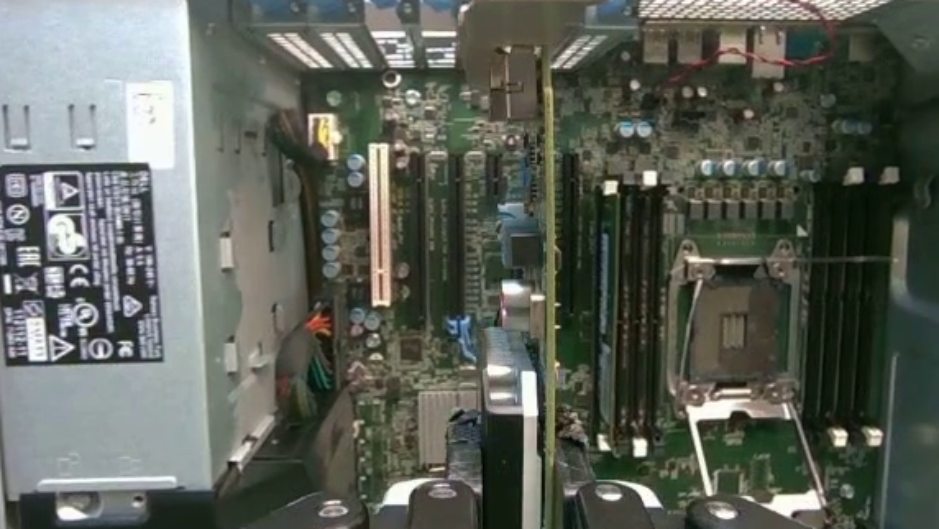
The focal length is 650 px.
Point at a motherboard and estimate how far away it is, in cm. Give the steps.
Pixel: (726, 193)
Endpoints: (325, 285), (887, 285)
Size in pixels = 887 - 325 = 562 px
Physical size ≈ 31.8 cm
Depth = focal length × physical size / size in pixels = 650 × 31.8 / 562 = 36.8 cm
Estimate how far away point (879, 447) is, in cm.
37.7
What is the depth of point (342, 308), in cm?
34.7
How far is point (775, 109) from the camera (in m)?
0.36
